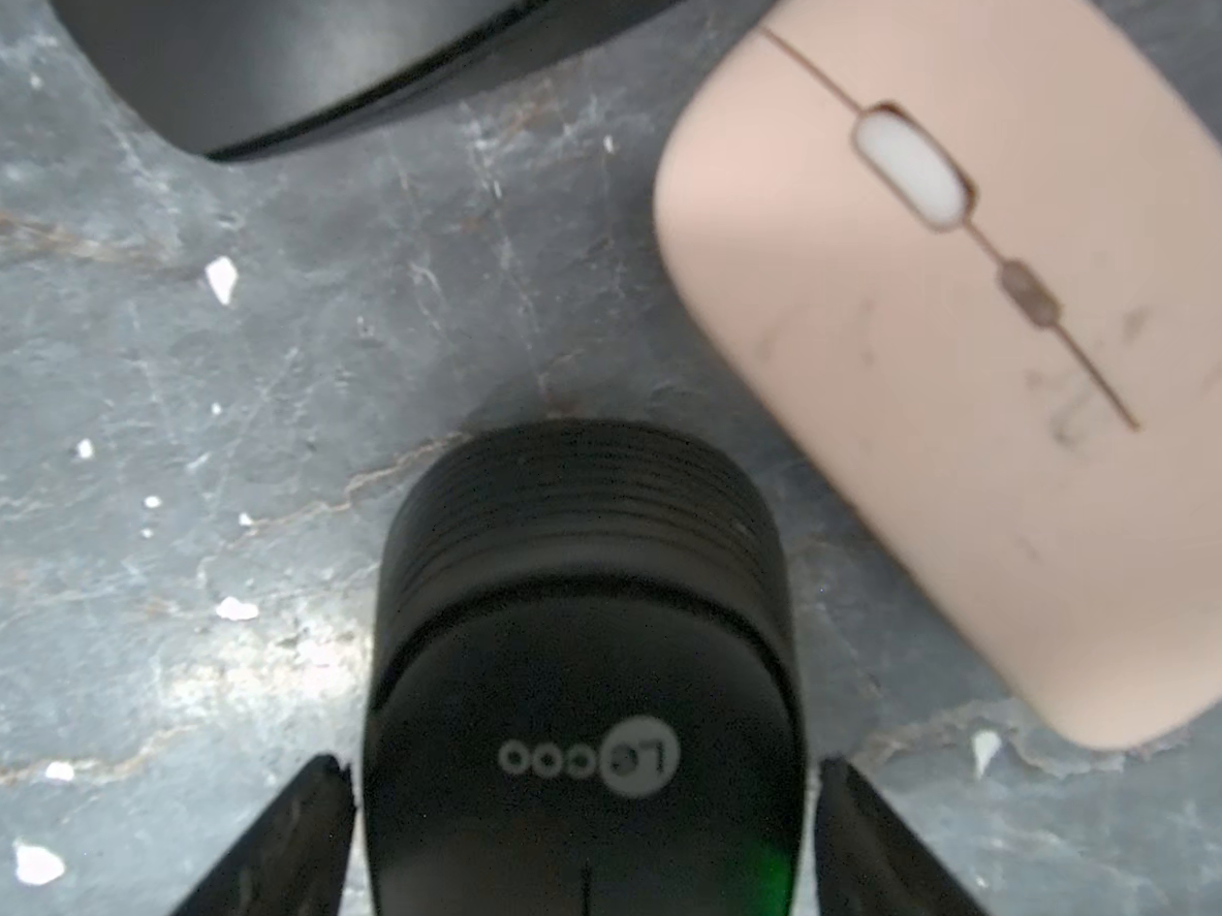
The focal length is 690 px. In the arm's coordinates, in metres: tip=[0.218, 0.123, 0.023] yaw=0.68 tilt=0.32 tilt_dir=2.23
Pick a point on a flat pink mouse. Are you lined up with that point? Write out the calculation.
Flat pink mouse: at (1021, 334)
Going straight down, the gripper lands at: (594, 713)
Gap right in the image ≈ 0.048 m
Gap up in the image ≈ 0.059 m
Image right, in the arm's axes = (cos(yaw), sin(yaw)) = (cos(0.68), sin(0.68)) = (0.778, 0.629)
Image up, in the arm's axes = (-sin(yaw), cos(yaw)) = (-0.629, 0.778)
Move = gap right × image right + gap up × image up = 0.048 × (0.778, 0.629) + 0.059 × (-0.629, 0.778) = (0.000, 0.076) m
New position = tip + move = (0.218, 0.123) + (0.000, 0.076) = (0.218, 0.199) m
Length of the move = √(0.000² + 0.076²) = 0.076 m
Lined up (within 0.02 m)? 0.076 ≥ 0.02, so no
